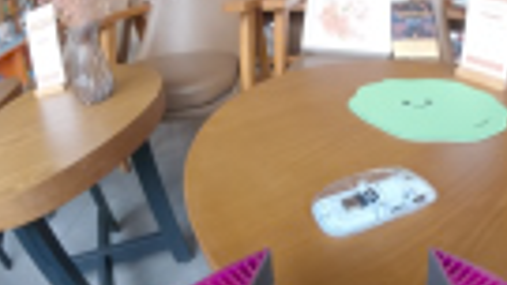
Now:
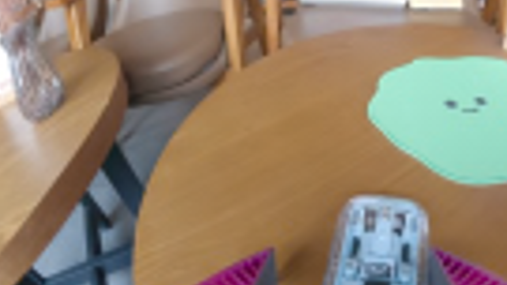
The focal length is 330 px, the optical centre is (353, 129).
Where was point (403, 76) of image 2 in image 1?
[375, 88]
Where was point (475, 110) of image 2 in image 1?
[423, 107]
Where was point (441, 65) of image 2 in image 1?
[404, 83]
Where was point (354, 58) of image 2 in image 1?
[342, 78]
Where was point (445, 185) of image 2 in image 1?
[394, 140]
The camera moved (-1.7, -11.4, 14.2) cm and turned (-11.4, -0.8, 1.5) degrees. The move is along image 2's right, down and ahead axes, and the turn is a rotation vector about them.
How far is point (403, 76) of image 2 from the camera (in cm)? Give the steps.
In image 1: (375, 88)
Lens distortion: small
With the camera's turn undone = (375, 88) rotated by (11.4, 0.8, -1.5) degrees = (379, 18)
Parallax in y = 18 - 76 = -58 px
Pixels from centre = 18 - 129 = -111 px
Depth = (focal length · move down - pixels from centre · move ahead) / parallax = (330 · (-11.4) - (-111) · 14.2) / (-58) = (-3762 - (-1576.2)) / (-58) = -2185.8 / (-58) = 37.7 cm
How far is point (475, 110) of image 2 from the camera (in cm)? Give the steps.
In image 1: (423, 107)
Lens distortion: too large to triangulate
Depth ≈ 33.2 cm
